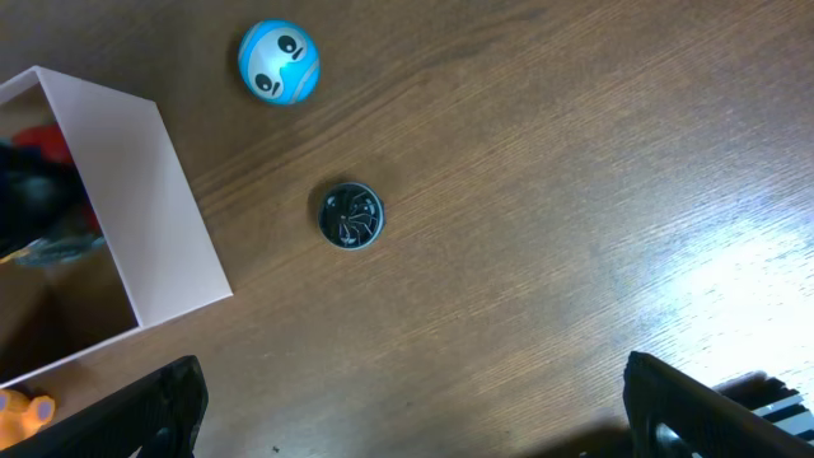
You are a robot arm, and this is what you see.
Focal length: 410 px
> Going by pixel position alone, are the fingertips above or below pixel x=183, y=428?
above
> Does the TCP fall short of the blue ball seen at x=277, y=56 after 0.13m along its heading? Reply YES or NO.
YES
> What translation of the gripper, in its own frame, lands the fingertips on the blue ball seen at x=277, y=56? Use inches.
3.5in to the left / 2.4in up / 9.4in forward
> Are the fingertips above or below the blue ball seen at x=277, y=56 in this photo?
below
